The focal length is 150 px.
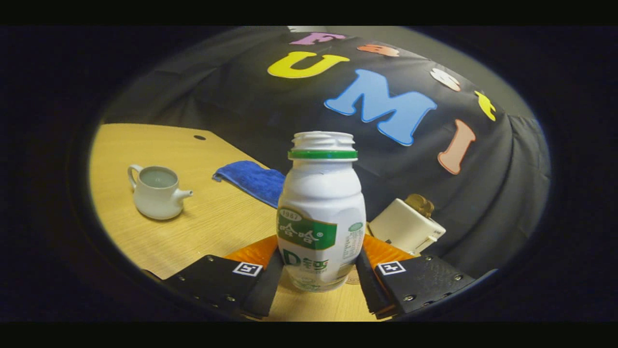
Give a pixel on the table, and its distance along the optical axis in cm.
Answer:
(217, 222), 19.0 cm

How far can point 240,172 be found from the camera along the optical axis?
34.4 centimetres

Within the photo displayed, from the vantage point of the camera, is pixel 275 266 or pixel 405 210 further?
pixel 405 210

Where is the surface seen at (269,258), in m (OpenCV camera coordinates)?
(-0.029, 0.060, 0.089)

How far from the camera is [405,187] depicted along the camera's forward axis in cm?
44.8

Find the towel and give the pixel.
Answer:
(251, 180)

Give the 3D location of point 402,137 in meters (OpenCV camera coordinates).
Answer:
(0.327, -0.193, 0.399)

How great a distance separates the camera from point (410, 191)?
1.468 ft

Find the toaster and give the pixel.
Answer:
(404, 226)

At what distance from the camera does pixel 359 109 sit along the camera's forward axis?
1.320 feet

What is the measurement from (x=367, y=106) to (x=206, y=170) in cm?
53.6

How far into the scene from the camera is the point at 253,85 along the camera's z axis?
43.6cm

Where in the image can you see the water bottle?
[321,212]

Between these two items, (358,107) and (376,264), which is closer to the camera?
(376,264)

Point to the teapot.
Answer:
[157, 192]

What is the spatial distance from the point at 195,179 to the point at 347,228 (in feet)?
1.030

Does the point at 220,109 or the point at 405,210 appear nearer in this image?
the point at 405,210

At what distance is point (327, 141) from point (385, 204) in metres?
0.497

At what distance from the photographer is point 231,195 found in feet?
0.909

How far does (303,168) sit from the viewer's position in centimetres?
8.1

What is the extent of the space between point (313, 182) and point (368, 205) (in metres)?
0.476

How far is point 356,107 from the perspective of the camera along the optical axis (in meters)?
0.401
